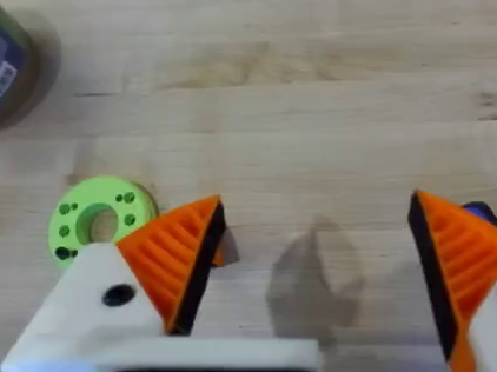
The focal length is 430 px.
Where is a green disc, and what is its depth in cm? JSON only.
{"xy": [101, 193], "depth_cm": 36.7}
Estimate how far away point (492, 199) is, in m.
0.350
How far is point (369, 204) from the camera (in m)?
0.360
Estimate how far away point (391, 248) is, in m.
0.348
